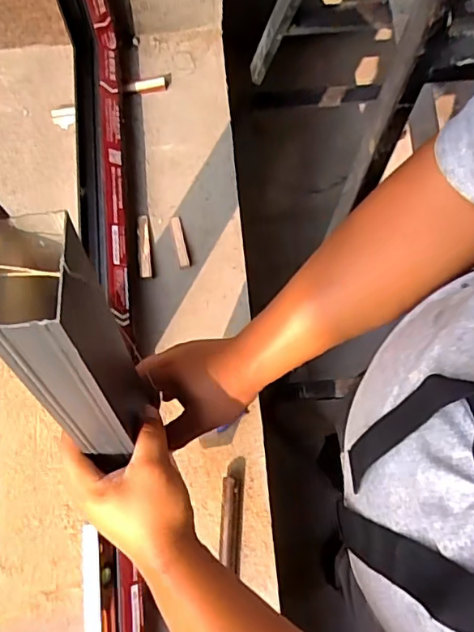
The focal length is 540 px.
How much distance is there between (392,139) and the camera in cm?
55.7

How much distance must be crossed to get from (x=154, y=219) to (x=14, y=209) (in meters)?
0.271

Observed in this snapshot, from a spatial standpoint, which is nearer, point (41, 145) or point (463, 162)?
point (463, 162)

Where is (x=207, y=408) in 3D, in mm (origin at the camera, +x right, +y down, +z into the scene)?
(-32, 92, 518)

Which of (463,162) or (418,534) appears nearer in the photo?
(418,534)

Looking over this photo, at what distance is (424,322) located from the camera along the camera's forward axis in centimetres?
41.5

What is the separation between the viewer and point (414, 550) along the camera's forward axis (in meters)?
0.338

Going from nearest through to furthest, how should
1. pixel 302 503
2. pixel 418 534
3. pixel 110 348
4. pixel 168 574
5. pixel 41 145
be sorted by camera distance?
pixel 418 534 < pixel 168 574 < pixel 110 348 < pixel 41 145 < pixel 302 503

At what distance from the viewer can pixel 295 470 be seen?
1.394 meters

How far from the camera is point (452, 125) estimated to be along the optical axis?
0.415 metres

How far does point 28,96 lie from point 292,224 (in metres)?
0.955

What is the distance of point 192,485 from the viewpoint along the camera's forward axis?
0.855 meters

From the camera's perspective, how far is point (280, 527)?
1.390 metres

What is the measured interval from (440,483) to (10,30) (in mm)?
1048

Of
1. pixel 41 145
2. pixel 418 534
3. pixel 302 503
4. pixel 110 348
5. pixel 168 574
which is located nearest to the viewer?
pixel 418 534

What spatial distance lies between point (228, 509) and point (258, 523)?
0.052 metres

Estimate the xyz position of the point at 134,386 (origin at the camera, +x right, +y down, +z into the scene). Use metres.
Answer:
(-0.107, 0.073, 0.534)

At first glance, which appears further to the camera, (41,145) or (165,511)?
(41,145)

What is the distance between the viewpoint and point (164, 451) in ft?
1.412

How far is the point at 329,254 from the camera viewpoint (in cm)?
49.0

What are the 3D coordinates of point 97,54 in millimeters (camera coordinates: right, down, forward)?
(-254, -463, 957)

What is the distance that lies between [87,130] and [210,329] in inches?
16.17
